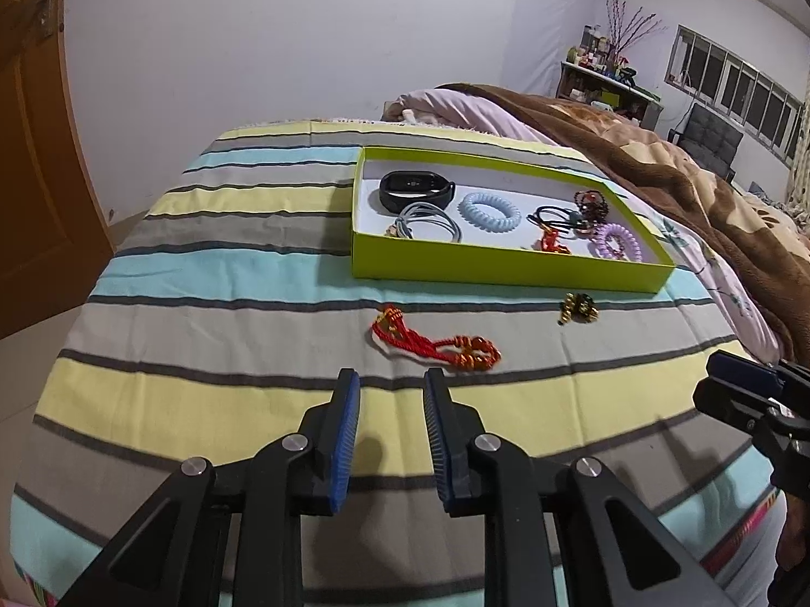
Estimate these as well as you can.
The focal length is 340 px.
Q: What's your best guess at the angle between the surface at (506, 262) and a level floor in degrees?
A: 87 deg.
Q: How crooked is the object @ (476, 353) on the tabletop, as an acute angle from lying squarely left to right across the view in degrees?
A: 20 deg.
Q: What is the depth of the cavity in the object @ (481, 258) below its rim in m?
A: 0.03 m.
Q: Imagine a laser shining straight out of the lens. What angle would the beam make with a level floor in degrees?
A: 47 deg.
